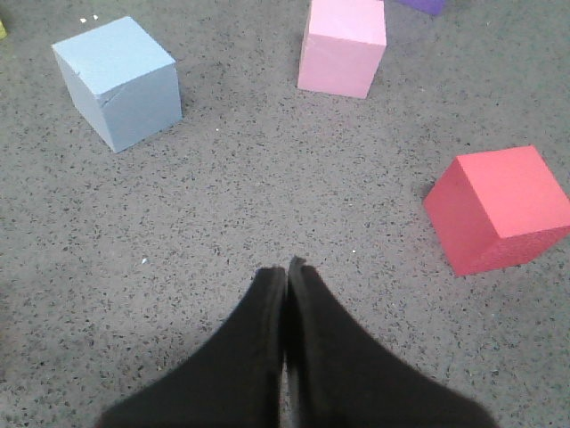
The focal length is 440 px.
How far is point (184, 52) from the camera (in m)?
0.397
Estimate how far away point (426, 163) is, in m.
0.360
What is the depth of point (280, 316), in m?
0.096
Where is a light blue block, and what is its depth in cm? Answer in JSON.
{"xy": [119, 75], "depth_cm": 29.0}
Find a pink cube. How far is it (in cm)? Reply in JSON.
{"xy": [497, 207], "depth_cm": 27.1}
